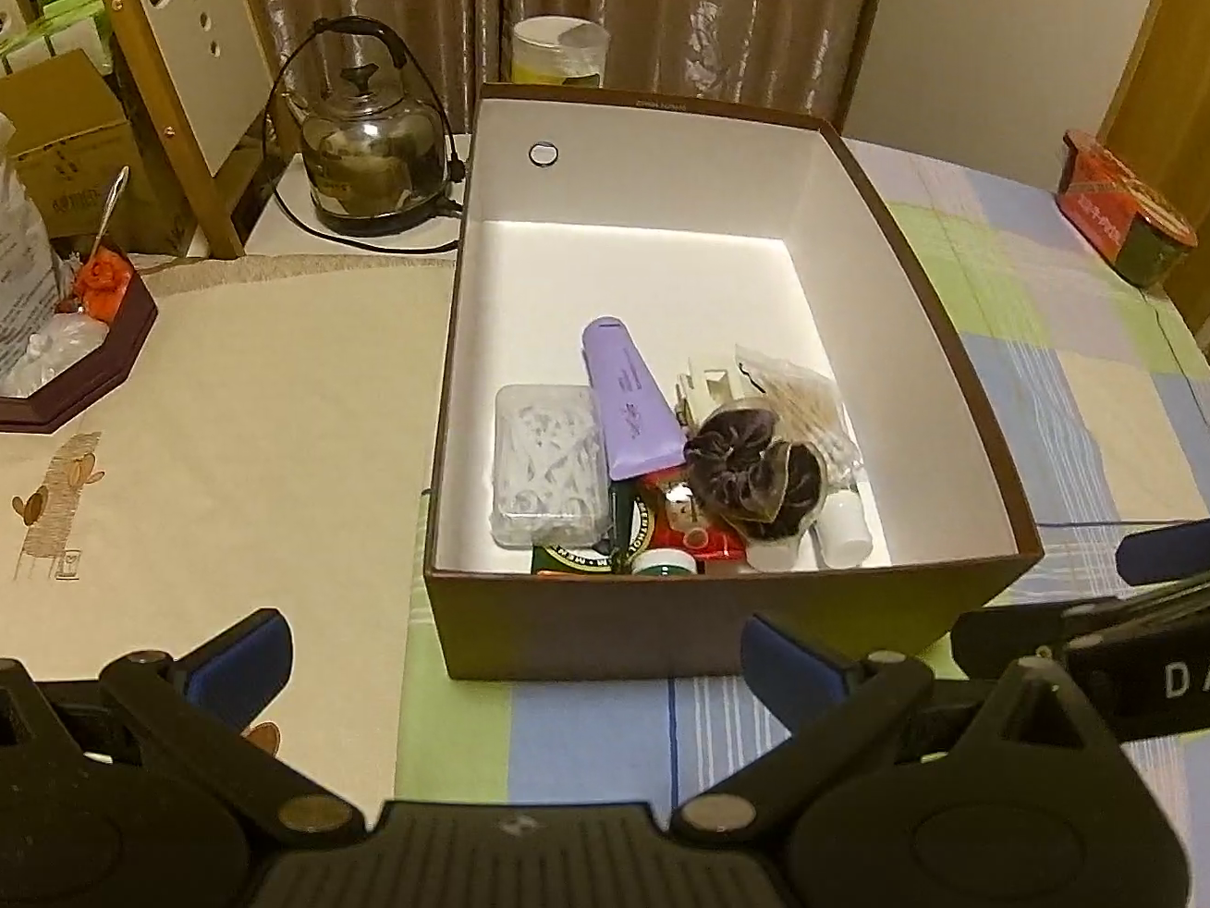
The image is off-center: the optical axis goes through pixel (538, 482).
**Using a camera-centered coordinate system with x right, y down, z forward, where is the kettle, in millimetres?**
(-213, -450, 914)

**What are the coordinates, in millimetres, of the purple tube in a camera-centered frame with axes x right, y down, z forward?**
(60, -23, 365)

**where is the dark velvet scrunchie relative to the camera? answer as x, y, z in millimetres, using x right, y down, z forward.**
(107, 12, 293)

